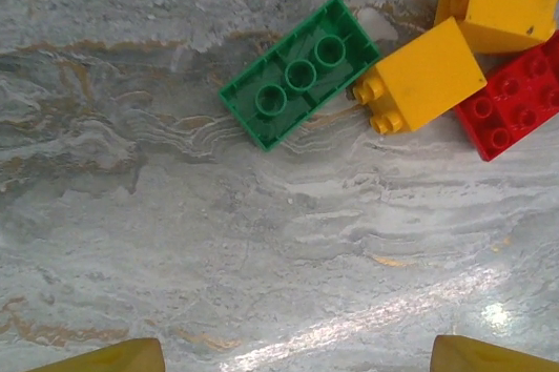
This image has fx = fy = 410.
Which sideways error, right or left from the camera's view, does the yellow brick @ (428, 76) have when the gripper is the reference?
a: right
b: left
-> a
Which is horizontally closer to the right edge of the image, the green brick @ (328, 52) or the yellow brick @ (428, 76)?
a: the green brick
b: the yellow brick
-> b
